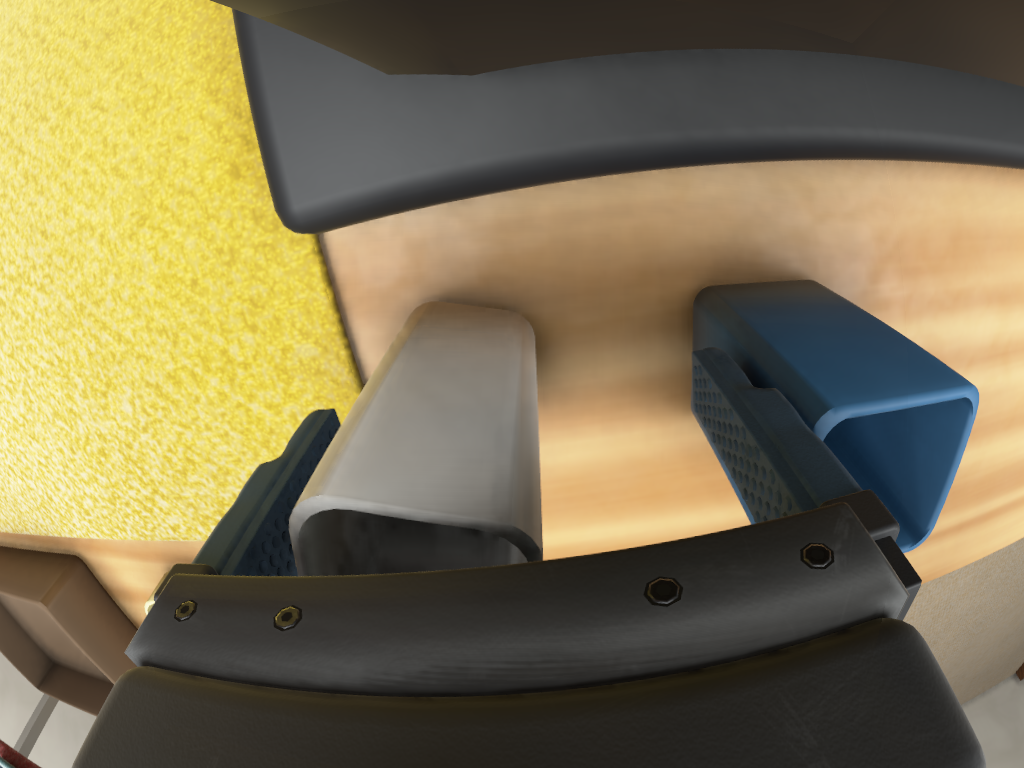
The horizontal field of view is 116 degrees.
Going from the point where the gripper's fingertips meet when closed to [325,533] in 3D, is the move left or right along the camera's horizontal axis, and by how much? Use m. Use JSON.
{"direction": "left", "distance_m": 0.042}

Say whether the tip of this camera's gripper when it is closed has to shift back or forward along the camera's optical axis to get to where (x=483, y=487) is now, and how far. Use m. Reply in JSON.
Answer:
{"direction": "back", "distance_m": 0.059}

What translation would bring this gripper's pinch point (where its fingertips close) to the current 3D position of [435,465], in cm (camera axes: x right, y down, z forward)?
(-1.5, 0.9, -5.6)

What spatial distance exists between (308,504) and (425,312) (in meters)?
0.101

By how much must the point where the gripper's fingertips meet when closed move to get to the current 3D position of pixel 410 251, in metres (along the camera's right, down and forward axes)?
(-0.038, -0.057, 0.031)

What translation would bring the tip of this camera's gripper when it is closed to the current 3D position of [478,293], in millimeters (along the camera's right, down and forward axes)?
(-13, -42, 38)

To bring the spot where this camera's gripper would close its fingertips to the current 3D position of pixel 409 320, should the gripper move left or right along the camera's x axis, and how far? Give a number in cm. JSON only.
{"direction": "left", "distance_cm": 3.6}

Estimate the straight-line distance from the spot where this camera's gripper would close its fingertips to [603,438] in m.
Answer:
0.079

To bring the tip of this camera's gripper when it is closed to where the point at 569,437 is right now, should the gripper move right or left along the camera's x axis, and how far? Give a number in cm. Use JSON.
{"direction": "right", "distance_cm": 2.5}

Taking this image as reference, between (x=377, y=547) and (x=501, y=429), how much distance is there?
55mm

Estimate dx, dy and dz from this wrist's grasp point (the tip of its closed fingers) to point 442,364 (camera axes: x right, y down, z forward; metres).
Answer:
(-0.019, -0.013, -0.015)

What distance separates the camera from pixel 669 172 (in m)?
0.167

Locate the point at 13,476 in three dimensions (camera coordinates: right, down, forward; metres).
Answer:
(-0.383, 0.071, 0.247)

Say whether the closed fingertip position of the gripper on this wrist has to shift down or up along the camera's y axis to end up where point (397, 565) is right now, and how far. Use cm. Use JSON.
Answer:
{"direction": "down", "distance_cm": 4.2}

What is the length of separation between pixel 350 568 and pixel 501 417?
57 millimetres

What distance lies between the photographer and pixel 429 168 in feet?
0.435

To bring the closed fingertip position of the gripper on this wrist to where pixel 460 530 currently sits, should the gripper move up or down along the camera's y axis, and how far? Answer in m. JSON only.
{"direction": "down", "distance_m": 0.037}

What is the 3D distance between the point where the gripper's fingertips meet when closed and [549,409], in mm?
62

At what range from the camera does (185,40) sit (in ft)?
0.447

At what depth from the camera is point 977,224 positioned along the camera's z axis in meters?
0.162
